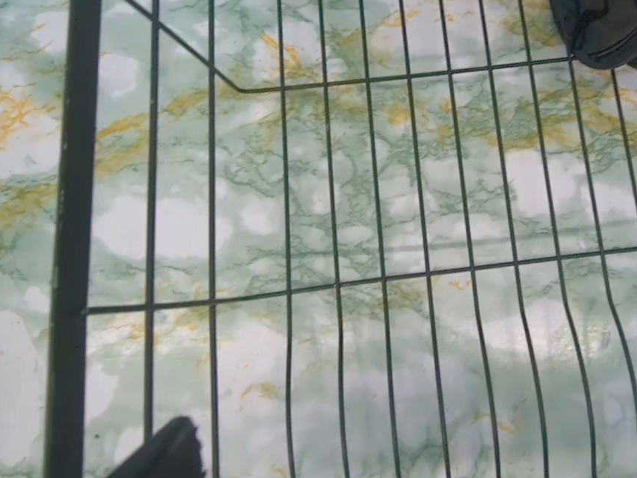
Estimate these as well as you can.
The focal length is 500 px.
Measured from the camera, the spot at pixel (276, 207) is 33.0 centimeters away.
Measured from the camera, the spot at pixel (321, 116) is 33.1 centimeters away.
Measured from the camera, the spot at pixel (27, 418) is 34.4 centimeters away.
